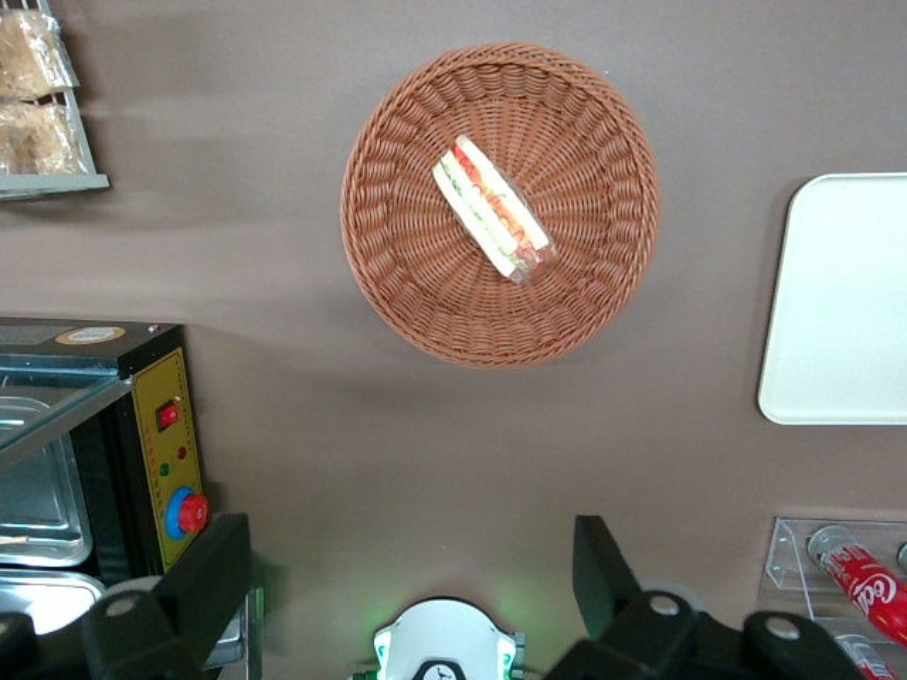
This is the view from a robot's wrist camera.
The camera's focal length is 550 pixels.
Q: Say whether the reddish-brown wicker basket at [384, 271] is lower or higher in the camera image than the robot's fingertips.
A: higher
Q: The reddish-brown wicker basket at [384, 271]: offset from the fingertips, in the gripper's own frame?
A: 2.3 in to the left; 2.5 in up; 16.1 in forward
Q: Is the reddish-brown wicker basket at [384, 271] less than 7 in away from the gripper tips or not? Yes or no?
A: no
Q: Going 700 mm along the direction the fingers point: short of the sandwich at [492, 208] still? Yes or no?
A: no
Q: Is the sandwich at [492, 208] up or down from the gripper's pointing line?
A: up
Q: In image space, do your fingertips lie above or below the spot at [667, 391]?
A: below
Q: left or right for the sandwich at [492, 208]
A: right
